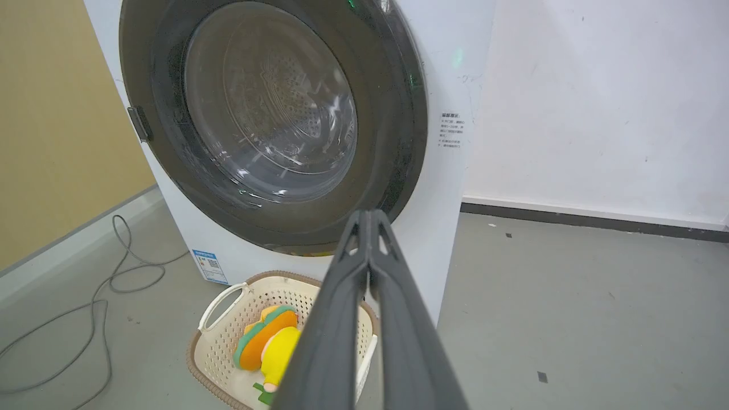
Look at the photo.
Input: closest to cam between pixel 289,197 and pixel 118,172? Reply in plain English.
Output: The nearer to the camera, of pixel 289,197 and pixel 118,172, is pixel 289,197.
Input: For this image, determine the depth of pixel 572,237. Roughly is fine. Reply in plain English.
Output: From where the picture was taken, pixel 572,237 is about 899 millimeters away.
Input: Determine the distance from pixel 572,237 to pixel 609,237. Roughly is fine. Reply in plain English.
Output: The Euclidean distance from pixel 572,237 to pixel 609,237 measures 127 millimeters.
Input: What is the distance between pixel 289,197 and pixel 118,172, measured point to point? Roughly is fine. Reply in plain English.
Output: A straight line from pixel 289,197 to pixel 118,172 would be 926 millimeters long.
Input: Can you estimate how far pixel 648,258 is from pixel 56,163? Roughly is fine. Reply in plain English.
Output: In the real scene, pixel 56,163 and pixel 648,258 are separated by 1857 millimeters, point to point.
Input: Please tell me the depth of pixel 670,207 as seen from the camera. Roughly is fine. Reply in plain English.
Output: Pixel 670,207 appears at a camera distance of 825 millimeters.
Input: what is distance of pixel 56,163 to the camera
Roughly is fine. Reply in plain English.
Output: Pixel 56,163 has a depth from the camera of 827 millimeters.
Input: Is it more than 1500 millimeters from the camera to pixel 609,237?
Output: No.
